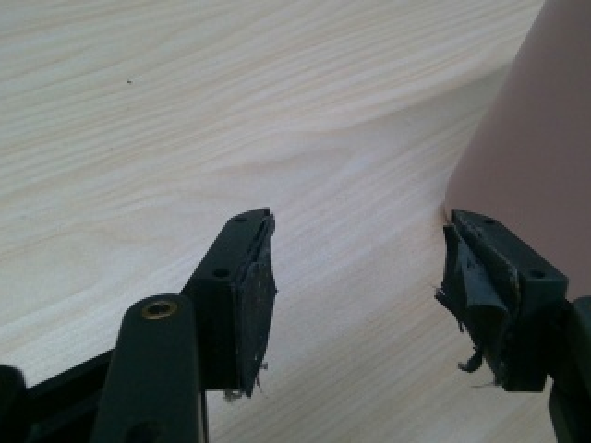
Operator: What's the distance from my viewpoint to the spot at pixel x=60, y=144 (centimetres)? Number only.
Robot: 19.9
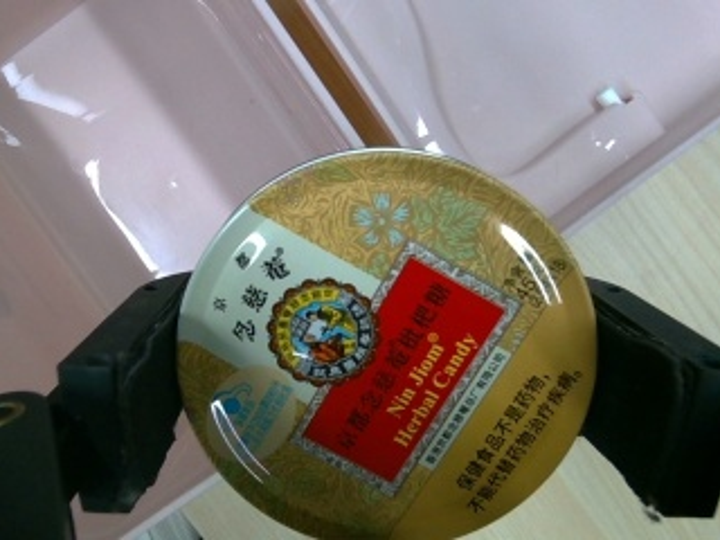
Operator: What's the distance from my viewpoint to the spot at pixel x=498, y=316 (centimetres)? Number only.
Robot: 7.0
